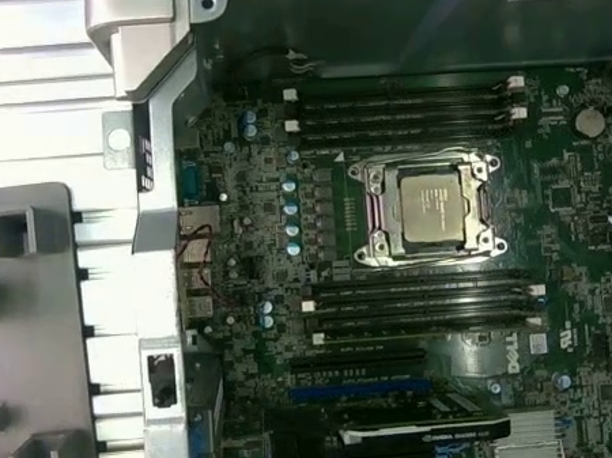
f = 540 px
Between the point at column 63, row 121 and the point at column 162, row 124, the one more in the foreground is the point at column 162, row 124.
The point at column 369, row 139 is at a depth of 36.3 centimeters.
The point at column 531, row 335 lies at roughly 37.1 centimeters from the camera.
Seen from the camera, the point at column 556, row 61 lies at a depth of 37.4 centimeters.
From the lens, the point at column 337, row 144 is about 36.2 centimeters away.
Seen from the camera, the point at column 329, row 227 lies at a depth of 35.3 centimeters.
